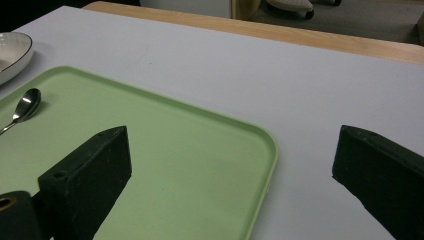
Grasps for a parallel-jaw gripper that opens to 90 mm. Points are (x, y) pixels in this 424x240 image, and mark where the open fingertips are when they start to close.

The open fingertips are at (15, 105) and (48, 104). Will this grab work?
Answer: Yes

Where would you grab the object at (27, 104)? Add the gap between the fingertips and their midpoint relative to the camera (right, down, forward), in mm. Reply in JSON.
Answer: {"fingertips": [[14, 106], [47, 105]], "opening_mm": 49, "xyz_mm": [-249, -19, 298]}

